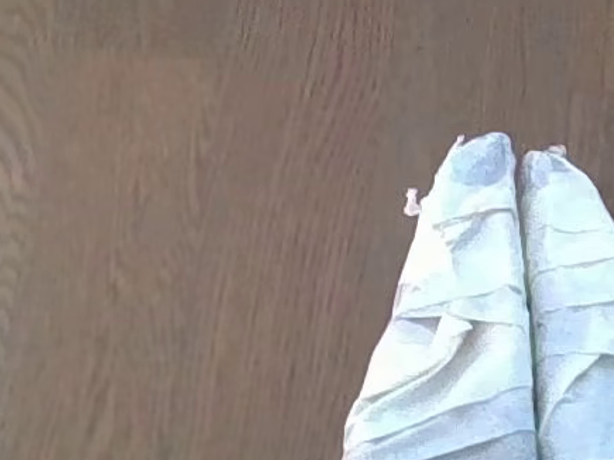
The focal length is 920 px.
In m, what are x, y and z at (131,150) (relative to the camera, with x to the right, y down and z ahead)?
(-0.132, -0.063, 0.734)

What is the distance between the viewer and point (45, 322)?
28.58 inches

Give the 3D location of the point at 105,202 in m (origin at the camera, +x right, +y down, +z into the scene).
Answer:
(-0.152, -0.022, 0.731)

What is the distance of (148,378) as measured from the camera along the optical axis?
70.8cm

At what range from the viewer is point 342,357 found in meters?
0.687

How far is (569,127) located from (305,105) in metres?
0.205

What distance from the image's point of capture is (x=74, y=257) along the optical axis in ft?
2.393

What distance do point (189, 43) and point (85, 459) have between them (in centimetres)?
32.8

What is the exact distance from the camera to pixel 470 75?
0.701m

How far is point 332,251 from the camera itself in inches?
27.54

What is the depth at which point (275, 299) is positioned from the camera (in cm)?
70.1

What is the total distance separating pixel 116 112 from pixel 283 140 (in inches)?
5.28

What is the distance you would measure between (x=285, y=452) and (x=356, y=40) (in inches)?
12.57

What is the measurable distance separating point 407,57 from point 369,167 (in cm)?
9.2

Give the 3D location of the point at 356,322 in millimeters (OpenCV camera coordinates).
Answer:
(40, 69, 689)

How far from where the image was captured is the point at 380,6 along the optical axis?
28.30 inches

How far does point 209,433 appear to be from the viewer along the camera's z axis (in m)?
0.695
